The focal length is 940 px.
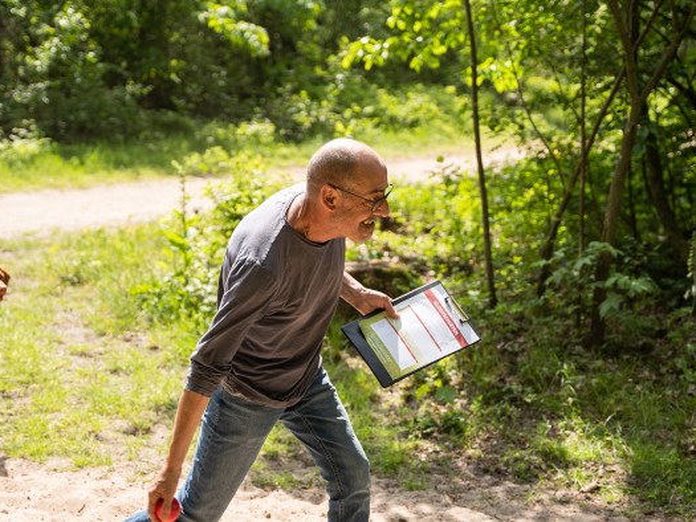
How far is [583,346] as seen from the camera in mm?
6900

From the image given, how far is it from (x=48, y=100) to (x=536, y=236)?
858 cm

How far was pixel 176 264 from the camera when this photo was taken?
807cm

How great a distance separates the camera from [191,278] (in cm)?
768

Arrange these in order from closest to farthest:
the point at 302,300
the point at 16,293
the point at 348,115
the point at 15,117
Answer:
the point at 302,300
the point at 16,293
the point at 15,117
the point at 348,115

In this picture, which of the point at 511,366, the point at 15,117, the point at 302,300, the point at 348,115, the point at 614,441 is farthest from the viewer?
the point at 348,115

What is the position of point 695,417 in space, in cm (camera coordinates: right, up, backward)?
(221, -100, -607)

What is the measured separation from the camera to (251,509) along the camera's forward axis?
4874mm

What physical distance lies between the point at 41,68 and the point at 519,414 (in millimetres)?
10576

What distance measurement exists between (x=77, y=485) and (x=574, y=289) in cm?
412

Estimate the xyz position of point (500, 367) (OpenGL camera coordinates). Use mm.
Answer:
(1070, -750, -6651)

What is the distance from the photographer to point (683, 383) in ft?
21.0

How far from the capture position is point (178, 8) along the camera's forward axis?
16.0 m

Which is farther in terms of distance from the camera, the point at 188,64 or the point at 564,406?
the point at 188,64

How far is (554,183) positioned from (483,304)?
1788 mm

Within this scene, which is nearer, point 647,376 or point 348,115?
point 647,376

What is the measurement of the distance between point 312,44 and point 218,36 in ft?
6.38

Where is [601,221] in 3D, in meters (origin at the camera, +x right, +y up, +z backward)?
(2.04, 0.32, -7.66)

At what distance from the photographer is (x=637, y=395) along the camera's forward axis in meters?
6.28

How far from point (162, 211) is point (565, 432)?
6329mm

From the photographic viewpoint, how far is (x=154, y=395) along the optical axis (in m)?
6.11

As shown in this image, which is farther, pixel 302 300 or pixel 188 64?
pixel 188 64

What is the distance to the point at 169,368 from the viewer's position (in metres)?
6.68
